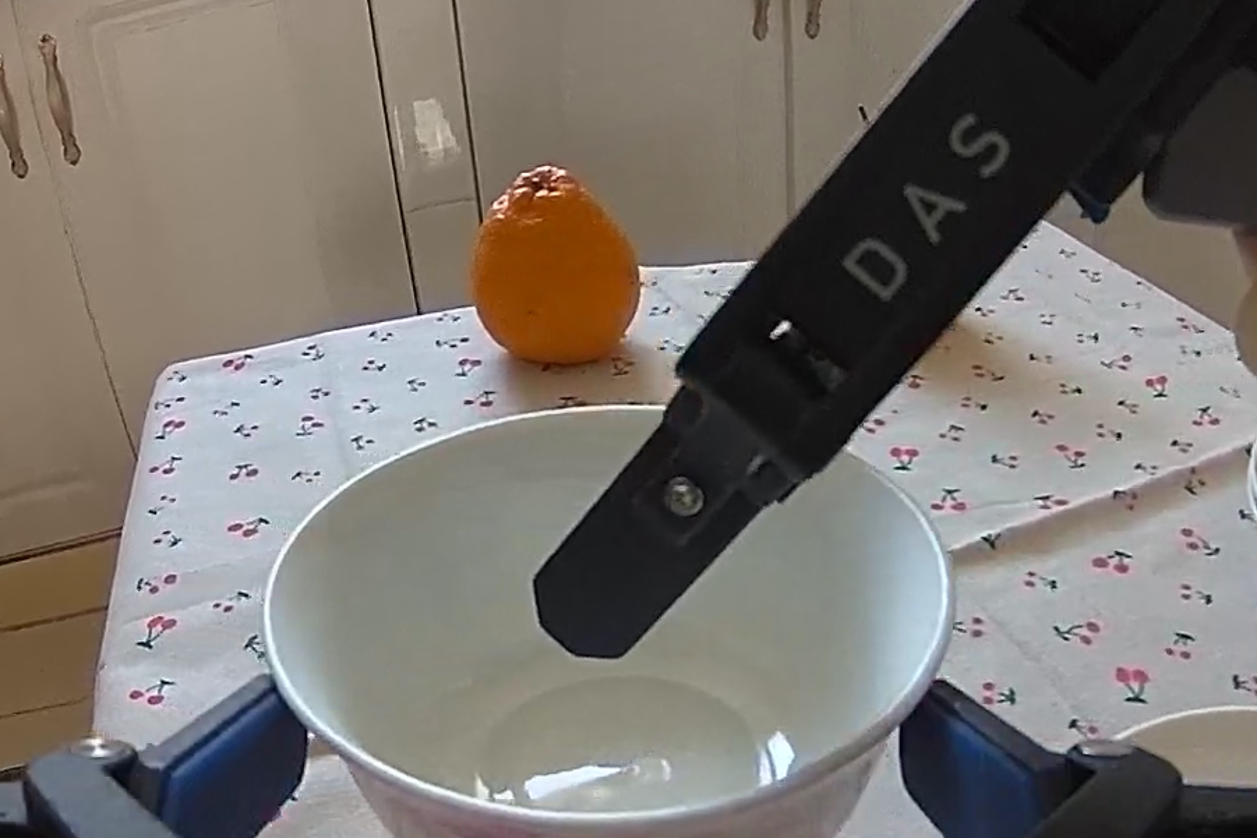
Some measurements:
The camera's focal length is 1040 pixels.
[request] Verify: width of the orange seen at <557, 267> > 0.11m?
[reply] No
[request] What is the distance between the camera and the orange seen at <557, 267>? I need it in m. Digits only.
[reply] 0.475
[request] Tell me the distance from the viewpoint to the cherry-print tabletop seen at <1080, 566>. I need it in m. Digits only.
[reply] 0.353
